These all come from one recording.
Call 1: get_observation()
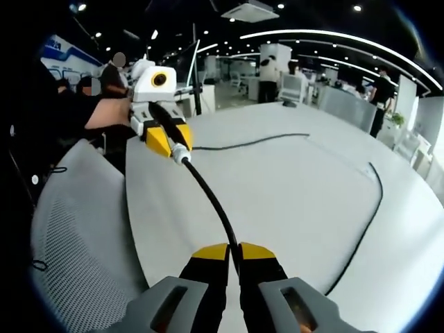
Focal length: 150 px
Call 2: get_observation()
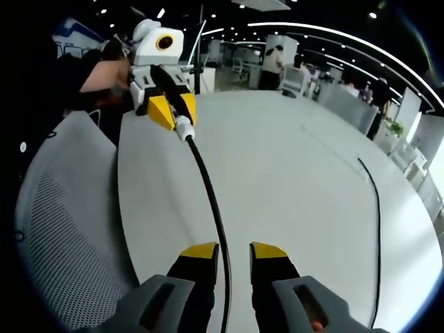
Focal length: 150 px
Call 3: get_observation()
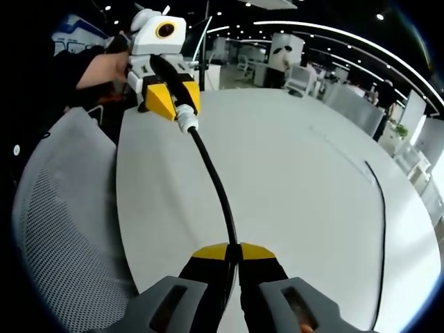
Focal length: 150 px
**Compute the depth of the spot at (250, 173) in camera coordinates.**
About 27.0 cm.

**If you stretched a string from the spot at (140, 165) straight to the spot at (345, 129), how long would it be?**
Around 83.0 cm.

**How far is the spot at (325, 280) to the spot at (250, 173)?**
It's about 22.9 cm.

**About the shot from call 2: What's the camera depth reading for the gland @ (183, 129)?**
I'd estimate 14.6 cm.

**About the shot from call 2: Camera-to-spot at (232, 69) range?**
Roughly 386.0 cm.

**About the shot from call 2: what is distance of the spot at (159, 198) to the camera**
Depth: 22.6 cm.

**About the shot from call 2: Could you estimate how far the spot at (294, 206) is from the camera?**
About 23.7 cm.

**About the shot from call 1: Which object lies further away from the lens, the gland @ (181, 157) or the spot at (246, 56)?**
I'd go with the spot at (246, 56).

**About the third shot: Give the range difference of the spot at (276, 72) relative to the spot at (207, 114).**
Around 219.8 cm deeper.

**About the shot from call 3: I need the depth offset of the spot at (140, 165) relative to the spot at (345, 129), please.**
Something like -27.6 cm.

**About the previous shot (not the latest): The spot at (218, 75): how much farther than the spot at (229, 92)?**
335.0 cm.

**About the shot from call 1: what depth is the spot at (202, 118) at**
Around 63.8 cm.

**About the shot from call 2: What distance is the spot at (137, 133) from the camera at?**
Estimated at 36.5 cm.

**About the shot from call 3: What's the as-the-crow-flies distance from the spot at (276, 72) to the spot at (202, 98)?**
Best guess: 312.0 cm.

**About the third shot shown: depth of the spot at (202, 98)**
The spot at (202, 98) sits about 53.5 cm away.

